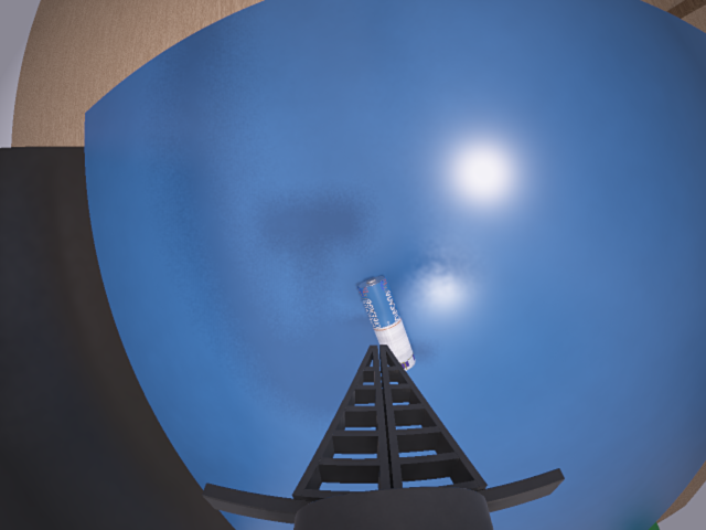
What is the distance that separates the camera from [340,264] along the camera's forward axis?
21.2 centimetres

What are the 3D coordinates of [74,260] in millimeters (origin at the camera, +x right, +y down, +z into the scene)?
(-476, -8, 335)

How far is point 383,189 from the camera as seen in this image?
0.194 meters

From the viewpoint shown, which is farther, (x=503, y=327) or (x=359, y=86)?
(x=503, y=327)

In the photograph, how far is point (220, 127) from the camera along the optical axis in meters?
0.204

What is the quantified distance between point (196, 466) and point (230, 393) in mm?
228

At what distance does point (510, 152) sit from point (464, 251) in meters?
0.077

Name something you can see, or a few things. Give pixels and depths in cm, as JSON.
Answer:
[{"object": "battery", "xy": [386, 318], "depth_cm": 19.4}]

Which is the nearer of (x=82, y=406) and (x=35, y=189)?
(x=35, y=189)

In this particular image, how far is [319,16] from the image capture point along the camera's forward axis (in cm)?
16.8

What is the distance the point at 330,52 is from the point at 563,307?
264 mm

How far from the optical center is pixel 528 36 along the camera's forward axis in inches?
5.61

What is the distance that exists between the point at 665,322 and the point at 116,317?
633 millimetres

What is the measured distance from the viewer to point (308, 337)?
9.15 inches

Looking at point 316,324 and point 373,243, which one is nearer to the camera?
point 373,243

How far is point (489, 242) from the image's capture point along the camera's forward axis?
188mm

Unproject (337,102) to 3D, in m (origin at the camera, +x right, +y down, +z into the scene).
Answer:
(-0.011, -0.115, 0.184)

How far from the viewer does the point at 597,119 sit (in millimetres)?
147
